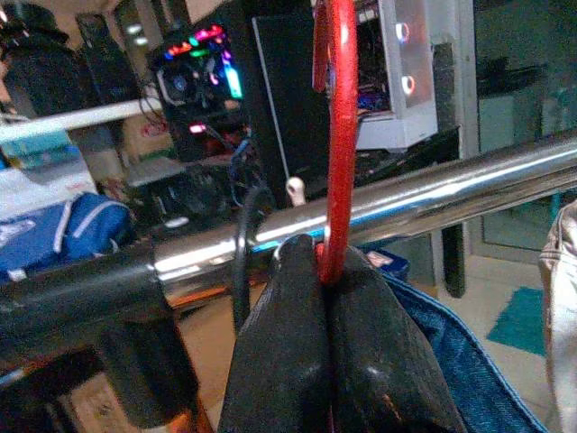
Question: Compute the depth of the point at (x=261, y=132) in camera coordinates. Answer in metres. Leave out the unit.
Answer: 0.785

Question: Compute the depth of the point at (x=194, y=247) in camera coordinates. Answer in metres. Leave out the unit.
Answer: 0.149

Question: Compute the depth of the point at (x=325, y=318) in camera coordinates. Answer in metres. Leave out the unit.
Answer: 0.066

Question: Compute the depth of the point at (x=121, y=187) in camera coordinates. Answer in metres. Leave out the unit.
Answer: 1.027

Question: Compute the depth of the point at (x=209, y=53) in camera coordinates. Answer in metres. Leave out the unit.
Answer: 0.978

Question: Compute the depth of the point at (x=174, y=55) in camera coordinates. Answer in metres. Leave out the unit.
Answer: 1.027

